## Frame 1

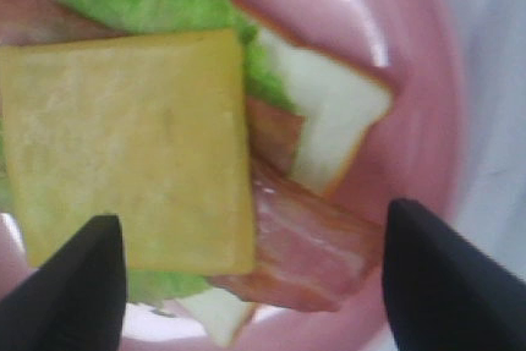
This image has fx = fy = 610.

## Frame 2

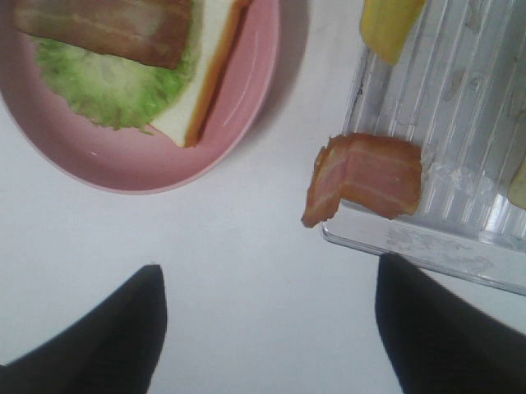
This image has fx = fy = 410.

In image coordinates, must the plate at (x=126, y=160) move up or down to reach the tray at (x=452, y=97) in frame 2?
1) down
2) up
2
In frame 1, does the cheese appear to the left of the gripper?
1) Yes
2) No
1
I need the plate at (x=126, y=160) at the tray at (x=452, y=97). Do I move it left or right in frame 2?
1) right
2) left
1
